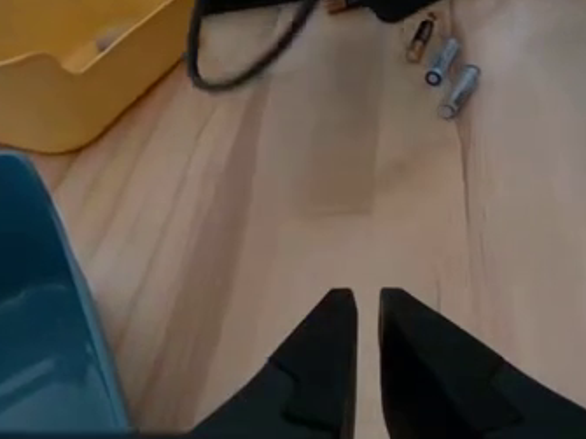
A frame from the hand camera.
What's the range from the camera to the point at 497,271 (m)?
~0.245 meters

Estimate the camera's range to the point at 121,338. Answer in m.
~0.270 meters

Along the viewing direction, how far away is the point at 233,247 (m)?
~0.296 meters

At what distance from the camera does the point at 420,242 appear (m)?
~0.267 meters

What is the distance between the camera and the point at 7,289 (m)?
~0.297 meters

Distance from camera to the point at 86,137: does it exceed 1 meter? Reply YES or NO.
NO

